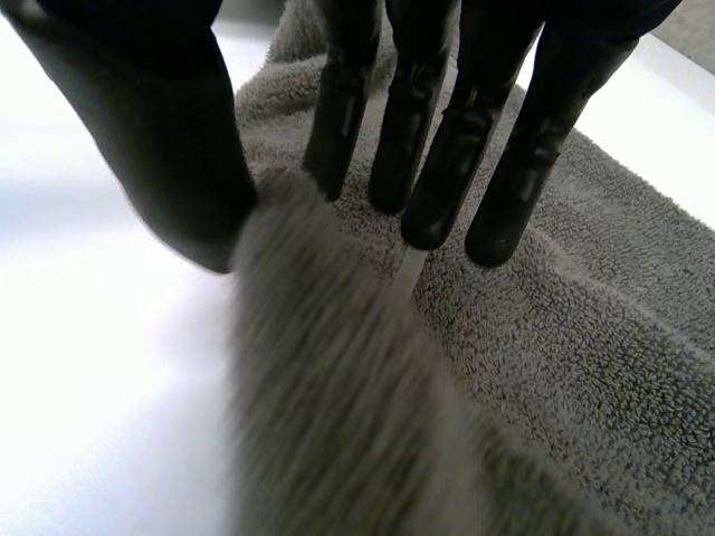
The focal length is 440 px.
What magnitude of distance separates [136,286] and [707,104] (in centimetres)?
58.5

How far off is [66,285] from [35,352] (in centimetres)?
2.7

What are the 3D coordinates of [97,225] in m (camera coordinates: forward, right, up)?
(0.180, -0.105, 0.016)

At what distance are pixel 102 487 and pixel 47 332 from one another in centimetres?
5.8

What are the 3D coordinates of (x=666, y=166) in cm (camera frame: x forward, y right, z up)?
(33.7, 24.2, 7.5)

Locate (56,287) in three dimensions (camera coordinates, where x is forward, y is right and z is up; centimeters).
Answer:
(16.3, -11.1, -0.9)

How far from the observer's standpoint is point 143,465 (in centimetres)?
13.6

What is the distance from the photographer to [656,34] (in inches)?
25.23

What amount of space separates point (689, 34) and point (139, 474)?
804 millimetres

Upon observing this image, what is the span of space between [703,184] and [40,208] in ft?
1.394

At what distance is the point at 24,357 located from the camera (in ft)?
0.485

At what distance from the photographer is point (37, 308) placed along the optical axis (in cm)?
15.7

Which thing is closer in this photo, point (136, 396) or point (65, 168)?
point (136, 396)

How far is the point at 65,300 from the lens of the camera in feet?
0.527

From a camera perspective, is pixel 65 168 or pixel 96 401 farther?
pixel 65 168

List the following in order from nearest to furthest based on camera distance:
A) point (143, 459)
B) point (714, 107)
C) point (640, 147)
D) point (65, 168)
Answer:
point (143, 459), point (65, 168), point (640, 147), point (714, 107)

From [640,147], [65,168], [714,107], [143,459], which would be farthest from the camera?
[714,107]

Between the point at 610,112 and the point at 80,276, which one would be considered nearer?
the point at 80,276

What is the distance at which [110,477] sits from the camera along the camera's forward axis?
0.133m

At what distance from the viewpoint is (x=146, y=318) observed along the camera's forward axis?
0.162m

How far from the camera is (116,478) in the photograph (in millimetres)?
133

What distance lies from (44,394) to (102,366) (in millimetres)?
18

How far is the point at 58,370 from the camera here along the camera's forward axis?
14.7cm
